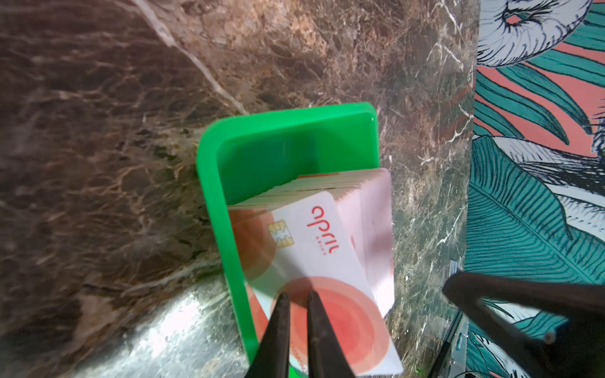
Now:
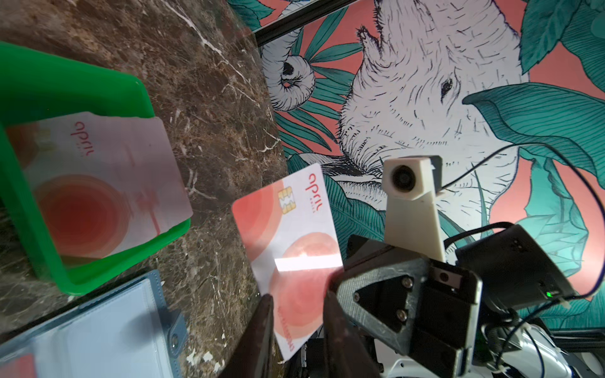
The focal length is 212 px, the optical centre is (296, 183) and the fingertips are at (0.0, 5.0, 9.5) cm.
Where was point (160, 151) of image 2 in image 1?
[383, 227]
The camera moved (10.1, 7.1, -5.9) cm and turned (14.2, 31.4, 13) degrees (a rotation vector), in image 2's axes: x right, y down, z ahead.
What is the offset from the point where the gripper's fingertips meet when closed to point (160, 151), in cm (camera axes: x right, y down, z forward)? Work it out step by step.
In image 1: (383, 227)
Lens distortion: small
With the camera's turn undone = (383, 227) rotated by (-14.2, -31.4, -13) degrees = (278, 273)
Shift in y = 273 - 151 = 122 px
Pixels from centre = 273 - 183 = 90 px
Depth = (focal length × move down - pixels from centre × move ahead) / shift = (212 × 7.1 - 90 × (-5.9)) / 122 = (1505.2 - (-531)) / 122 = 2036.2 / 122 = 16.7 cm
Right of the camera = (x - centre x) × depth / focal length = (160 - 296) × 16.7 / 212 = -10.7 cm
Down from the camera = (y - centre y) × depth / focal length = (151 - 183) × 16.7 / 212 = -2.5 cm
From the fingertips = (right, down, depth) - fingertips = (-10.7, -2.5, 16.7) - (0.0, 5.0, 9.5) = (-10.7, -7.5, 7.2) cm
Between the fingers? no
